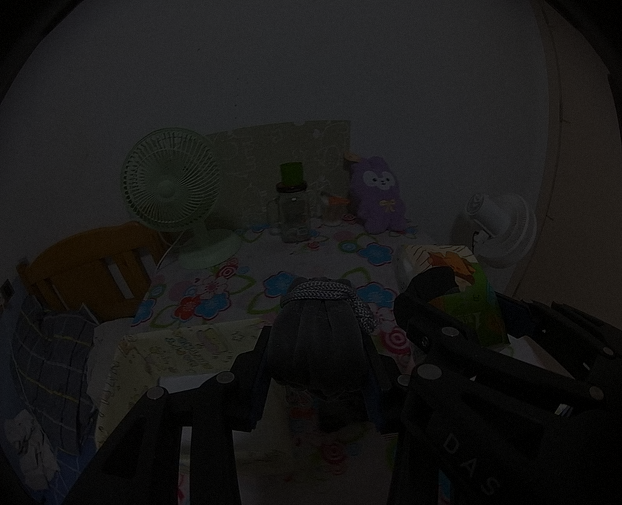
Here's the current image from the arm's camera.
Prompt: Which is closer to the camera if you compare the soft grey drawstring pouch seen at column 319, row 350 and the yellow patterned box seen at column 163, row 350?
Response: the soft grey drawstring pouch

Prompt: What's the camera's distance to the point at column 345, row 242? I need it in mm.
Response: 567 millimetres

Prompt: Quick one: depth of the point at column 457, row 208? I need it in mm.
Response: 783 millimetres

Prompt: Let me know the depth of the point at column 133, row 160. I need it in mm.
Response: 311 millimetres

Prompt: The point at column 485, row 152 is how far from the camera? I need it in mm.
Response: 658 millimetres

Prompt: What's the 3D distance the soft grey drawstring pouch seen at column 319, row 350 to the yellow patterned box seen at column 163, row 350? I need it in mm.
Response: 257 millimetres

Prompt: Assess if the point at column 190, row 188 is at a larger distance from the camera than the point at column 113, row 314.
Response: no

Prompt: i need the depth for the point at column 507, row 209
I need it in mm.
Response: 617 millimetres

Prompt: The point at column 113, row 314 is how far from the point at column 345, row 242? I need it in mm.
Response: 909 millimetres

